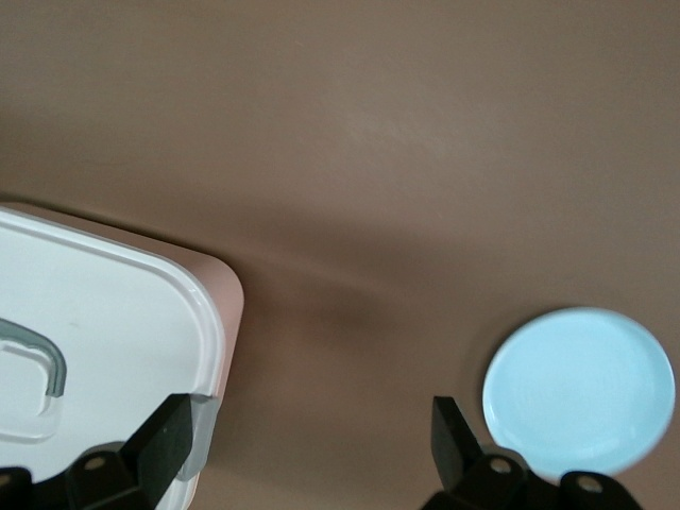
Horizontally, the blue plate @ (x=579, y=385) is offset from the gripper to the right.
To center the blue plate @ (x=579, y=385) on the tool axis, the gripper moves 0.260 metres right and 0.104 metres down.
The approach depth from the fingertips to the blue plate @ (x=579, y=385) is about 0.248 metres.
